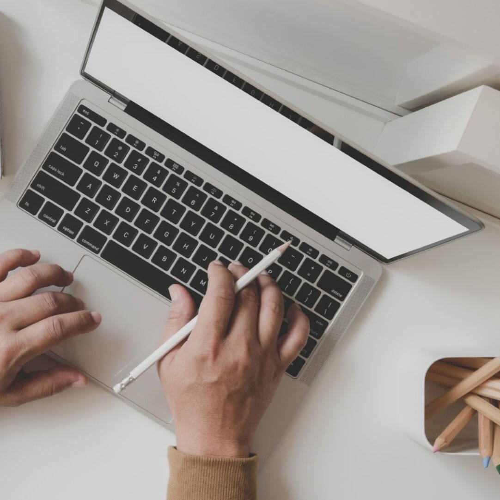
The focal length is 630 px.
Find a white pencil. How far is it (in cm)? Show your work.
Location: (193, 321)
Edges: (114, 391), (289, 241)
Apparent size = sqrt((289 - 114)**2 + (391 - 241)**2) = 230 px
Real size ~ 17.9 cm
Depth = focal length * real size / apparent size = 630 * 17.9 / 230 = 49.0 cm
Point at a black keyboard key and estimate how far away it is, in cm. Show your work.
Location: (140, 270)
Edges: (104, 249), (198, 303)
Apparent size = sqrt((198 - 104)**2 + (303 - 249)**2) = 108 px
Real size ~ 8.7 cm
Depth = focal length * real size / apparent size = 630 * 8.7 / 108 = 50.8 cm
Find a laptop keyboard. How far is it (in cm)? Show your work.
Location: (172, 222)
Edges: (45, 160), (340, 304)
Apparent size = sqrt((340 - 45)**2 + (304 - 160)**2) = 328 px
Real size ~ 26.5 cm
Depth = focal length * real size / apparent size = 630 * 26.5 / 328 = 50.9 cm
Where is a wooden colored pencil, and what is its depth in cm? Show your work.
Location: (485, 439)
Edges: (486, 466), (488, 401)
Apparent size = sqrt((488 - 486)**2 + (466 - 401)**2) = 65 px
Real size ~ 5.1 cm
Depth = focal length * real size / apparent size = 630 * 5.1 / 65 = 49.4 cm
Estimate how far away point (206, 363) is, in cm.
48.6
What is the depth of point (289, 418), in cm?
52.0
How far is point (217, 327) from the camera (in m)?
0.48
